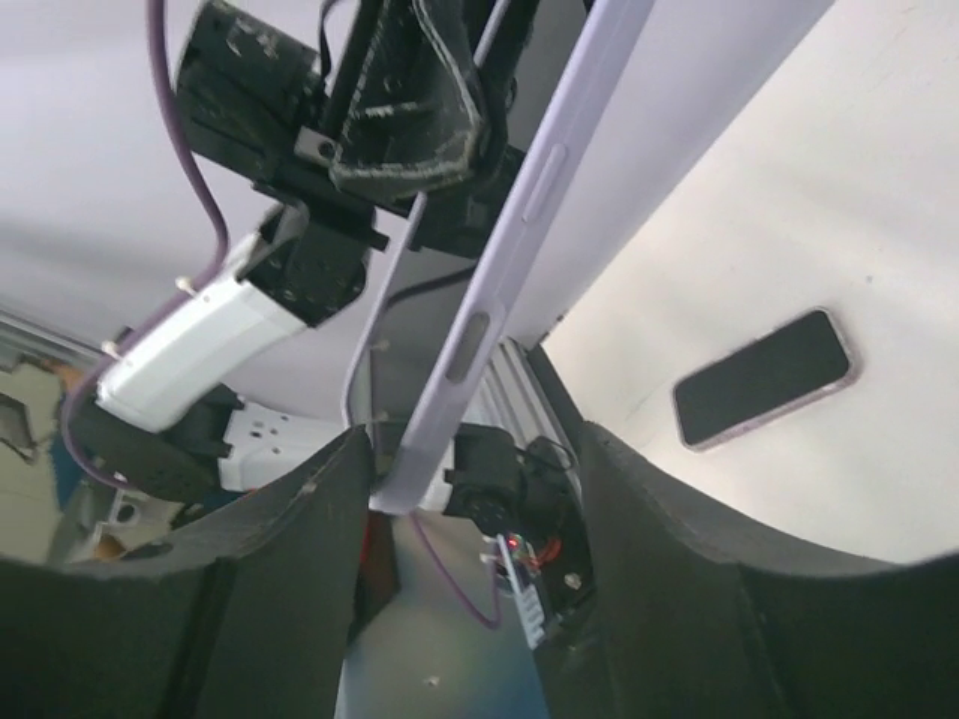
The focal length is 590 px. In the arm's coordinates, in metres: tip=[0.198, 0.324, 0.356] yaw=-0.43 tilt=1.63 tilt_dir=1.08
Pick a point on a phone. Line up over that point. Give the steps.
Phone: at (800, 363)
Spot straight below the gripper: (475, 435)
Gap right in the image ≈ 0.003 m
Gap up in the image ≈ 0.231 m
Image right, in the arm's axes = (cos(yaw), sin(yaw)) = (cos(-0.43), sin(-0.43)) = (0.909, -0.417)
Image up, in the arm's axes = (-sin(yaw), cos(yaw)) = (0.417, 0.909)
Move = gap right × image right + gap up × image up = 0.003 × (0.909, -0.417) + 0.231 × (0.417, 0.909) = (0.099, 0.209) m
Target = tip + move = (0.198, 0.324) + (0.099, 0.209) = (0.297, 0.533) m
Length of the move = √(0.099² + 0.209²) = 0.231 m
Lined up to begin with (within 0.02 m)? 0.231 ≥ 0.02, so no
